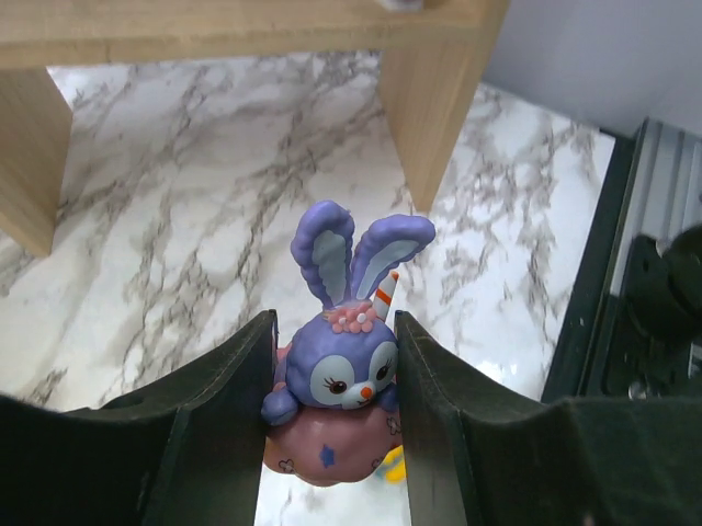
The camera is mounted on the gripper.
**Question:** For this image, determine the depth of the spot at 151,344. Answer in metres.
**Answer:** about 0.381 metres

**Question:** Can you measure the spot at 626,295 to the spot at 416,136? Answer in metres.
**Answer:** about 0.272 metres

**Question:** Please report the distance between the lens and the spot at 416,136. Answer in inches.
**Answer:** about 17.4 inches

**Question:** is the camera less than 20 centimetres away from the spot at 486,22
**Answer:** no

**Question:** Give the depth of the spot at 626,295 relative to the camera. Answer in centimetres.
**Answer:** about 43.8 centimetres

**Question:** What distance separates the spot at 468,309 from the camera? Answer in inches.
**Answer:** about 16.6 inches

